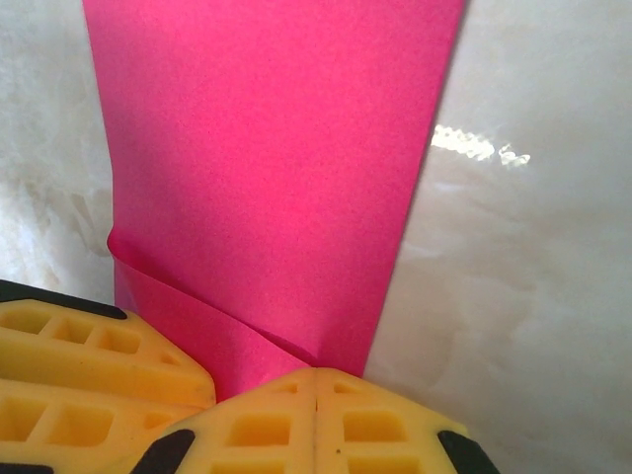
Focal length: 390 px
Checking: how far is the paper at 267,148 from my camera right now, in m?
It's 0.09 meters away.
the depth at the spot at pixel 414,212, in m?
The spot at pixel 414,212 sits about 0.07 meters away.
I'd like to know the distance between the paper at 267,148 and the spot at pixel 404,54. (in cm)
4 centimeters or so.
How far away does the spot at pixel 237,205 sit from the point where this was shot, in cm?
Depth: 10 centimeters.
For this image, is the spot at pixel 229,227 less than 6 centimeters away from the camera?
No
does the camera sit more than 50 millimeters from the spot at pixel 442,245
Yes
